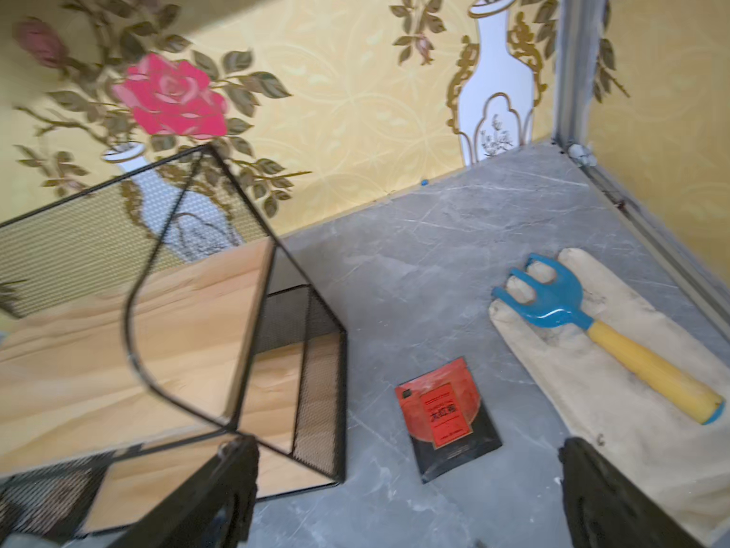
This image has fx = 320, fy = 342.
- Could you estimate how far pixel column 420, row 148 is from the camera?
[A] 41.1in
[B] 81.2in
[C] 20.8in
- C
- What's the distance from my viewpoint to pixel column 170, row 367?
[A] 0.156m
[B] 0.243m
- B
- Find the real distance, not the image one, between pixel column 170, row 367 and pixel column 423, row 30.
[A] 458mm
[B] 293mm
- A
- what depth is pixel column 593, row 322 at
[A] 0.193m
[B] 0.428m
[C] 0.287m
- C
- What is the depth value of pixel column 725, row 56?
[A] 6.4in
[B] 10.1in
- B
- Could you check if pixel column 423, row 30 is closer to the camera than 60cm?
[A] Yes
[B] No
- A
